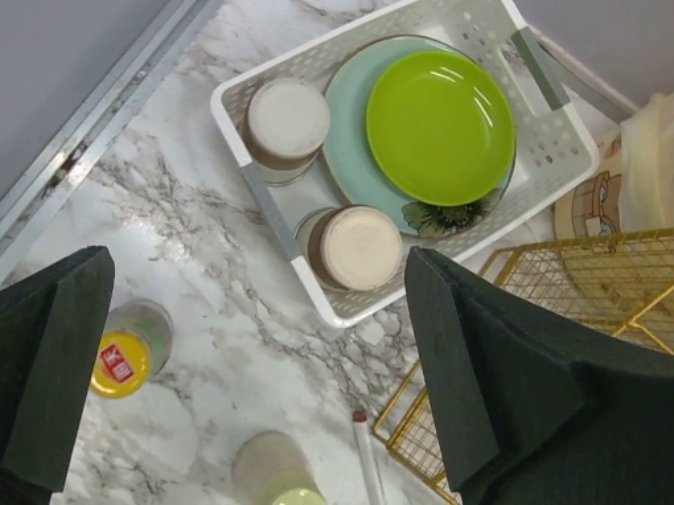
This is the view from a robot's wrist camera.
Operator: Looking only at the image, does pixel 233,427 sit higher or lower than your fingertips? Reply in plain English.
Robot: Pixel 233,427 is lower in the image.
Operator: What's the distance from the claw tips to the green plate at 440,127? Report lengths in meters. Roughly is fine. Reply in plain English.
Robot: Distance is 0.40 m.
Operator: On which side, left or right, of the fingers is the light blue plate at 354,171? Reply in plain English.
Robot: That's right.
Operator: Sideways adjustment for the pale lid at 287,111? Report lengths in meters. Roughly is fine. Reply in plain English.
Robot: Maybe 0.01 m to the right.
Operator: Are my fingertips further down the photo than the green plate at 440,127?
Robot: Yes.
